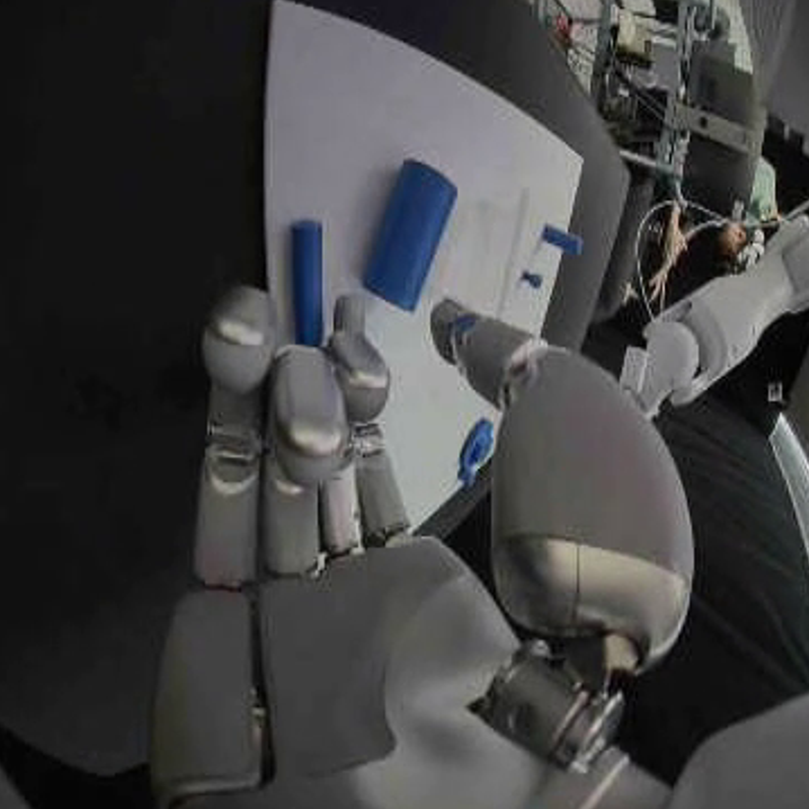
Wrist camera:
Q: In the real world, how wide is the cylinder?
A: roughly 3.3 centimetres
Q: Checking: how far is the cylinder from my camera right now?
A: Roughly 14.9 centimetres from the viewpoint.
